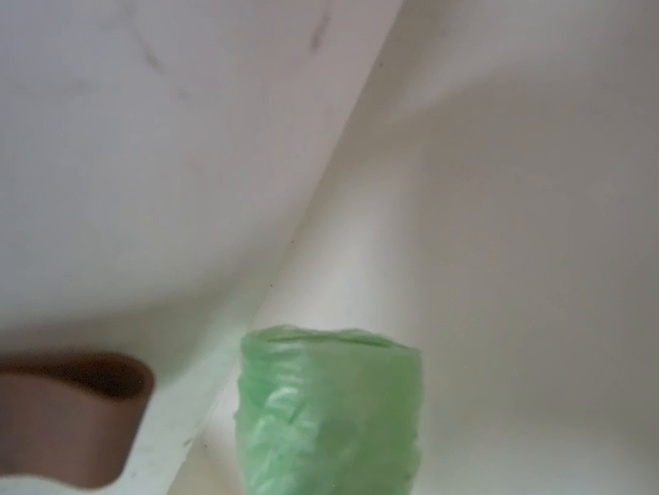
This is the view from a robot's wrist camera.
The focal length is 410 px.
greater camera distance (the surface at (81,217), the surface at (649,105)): The surface at (649,105).
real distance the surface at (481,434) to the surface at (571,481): 1.1 inches.
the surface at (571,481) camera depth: 4.5 inches.
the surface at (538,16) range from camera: 5.0 inches.
